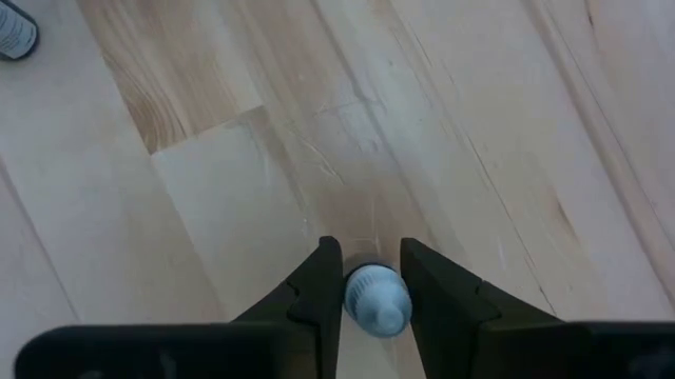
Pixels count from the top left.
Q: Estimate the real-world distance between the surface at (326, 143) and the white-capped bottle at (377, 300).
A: It comes to 6.5 cm.
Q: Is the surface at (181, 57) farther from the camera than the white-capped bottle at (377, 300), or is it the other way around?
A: My answer is the surface at (181, 57).
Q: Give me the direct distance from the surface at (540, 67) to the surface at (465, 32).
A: approx 3.4 cm
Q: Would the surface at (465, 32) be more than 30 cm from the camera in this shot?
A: no
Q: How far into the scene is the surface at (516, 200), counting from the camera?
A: Roughly 13.3 cm.
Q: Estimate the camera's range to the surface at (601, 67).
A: The camera is 14.0 cm from the surface at (601, 67).
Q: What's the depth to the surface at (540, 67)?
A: 13.7 cm from the camera.
